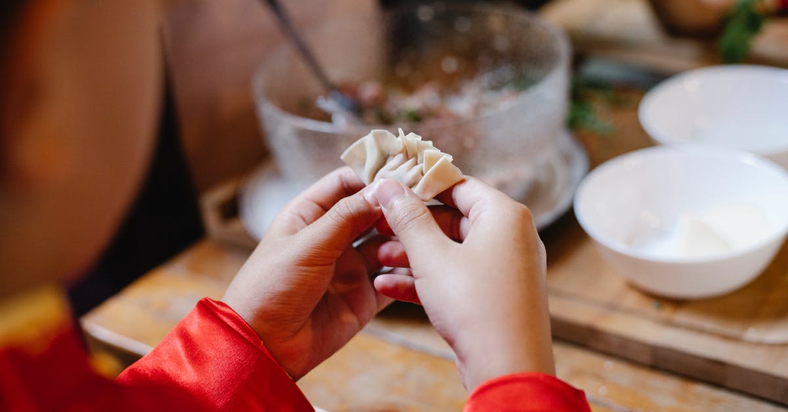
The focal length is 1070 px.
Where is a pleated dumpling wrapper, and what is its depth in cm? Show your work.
Pixel: (402, 161)
Endpoints: (347, 148), (461, 177)
Size in the image = √((461 − 347)² + (177 − 148)²) = 118 px
Real size ≈ 7.0 cm
Distance from the camera = focal length × real size / size in the image = 1070 × 7.0 / 118 = 63.5 cm
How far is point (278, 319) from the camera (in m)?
0.647
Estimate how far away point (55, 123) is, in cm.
47.4
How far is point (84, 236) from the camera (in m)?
0.495
